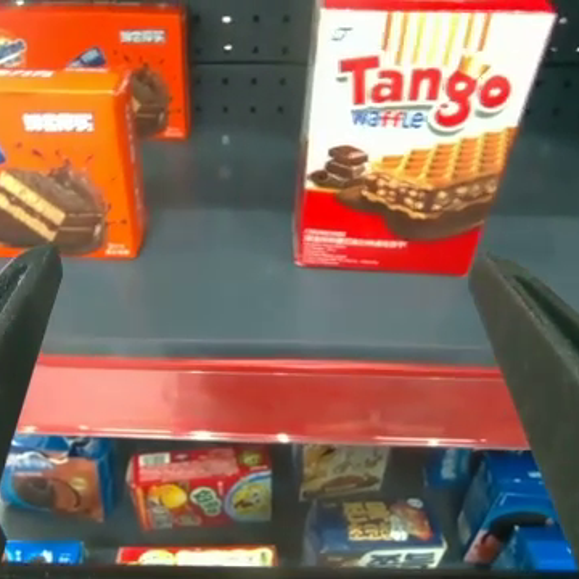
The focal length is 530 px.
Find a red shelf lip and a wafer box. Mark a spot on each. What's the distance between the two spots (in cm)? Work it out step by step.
Red shelf lip: pixel (246, 401), depth ≈ 25.1 cm
Wafer box: pixel (425, 65), depth ≈ 23.4 cm
Difference in the image plane ≈ 17.3 cm
Depth difference = 25.1 - 23.4 = 1.7 cm
Total distance = sqrt(difference in the image plane^2 + depth difference^2) = sqrt(17.3^2 + 1.7^2) = 17.4 cm
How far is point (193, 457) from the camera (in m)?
0.598
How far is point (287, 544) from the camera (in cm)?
59.6
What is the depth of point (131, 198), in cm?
30.1
